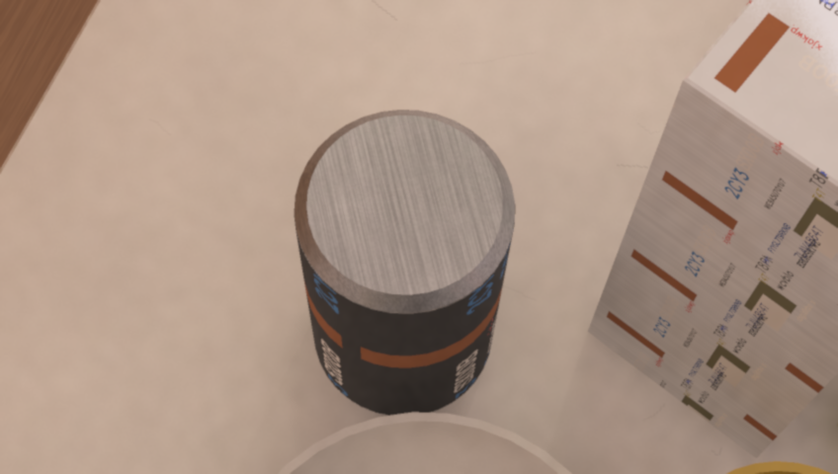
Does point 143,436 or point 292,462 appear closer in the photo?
point 292,462

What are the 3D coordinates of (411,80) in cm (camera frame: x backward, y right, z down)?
(-58.7, -0.3, -6.3)

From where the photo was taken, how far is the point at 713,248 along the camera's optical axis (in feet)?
1.39

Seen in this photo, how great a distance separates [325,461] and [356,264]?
9.7 centimetres

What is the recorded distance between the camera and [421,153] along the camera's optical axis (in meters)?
0.44

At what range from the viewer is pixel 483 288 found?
0.43 meters

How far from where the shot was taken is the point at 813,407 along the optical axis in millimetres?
538

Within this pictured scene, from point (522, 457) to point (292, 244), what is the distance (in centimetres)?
12.8

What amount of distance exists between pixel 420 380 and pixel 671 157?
13.3 centimetres

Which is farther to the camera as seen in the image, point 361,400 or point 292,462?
point 361,400

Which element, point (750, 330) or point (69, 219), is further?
point (69, 219)

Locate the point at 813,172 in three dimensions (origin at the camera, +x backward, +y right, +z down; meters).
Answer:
(-0.357, 0.096, -0.016)

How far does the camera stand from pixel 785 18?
371mm

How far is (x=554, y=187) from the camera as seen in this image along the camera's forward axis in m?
0.57

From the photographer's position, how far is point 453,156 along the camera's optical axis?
0.44m

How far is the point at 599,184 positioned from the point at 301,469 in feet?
0.55

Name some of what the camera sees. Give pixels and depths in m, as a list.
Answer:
- can [403,258]: 0.426 m

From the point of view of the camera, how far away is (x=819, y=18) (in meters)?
0.37
